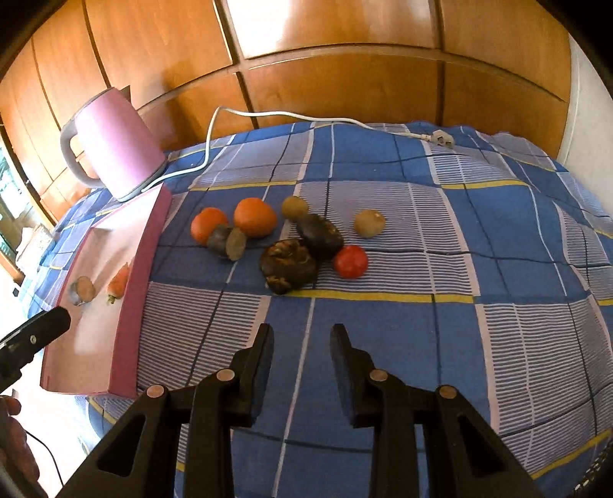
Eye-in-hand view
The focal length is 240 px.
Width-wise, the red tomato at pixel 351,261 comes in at 27 millimetres.
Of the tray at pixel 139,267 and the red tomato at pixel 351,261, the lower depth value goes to the red tomato.
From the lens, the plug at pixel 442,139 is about 273 millimetres away.
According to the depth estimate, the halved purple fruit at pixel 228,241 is 196 millimetres from the camera.
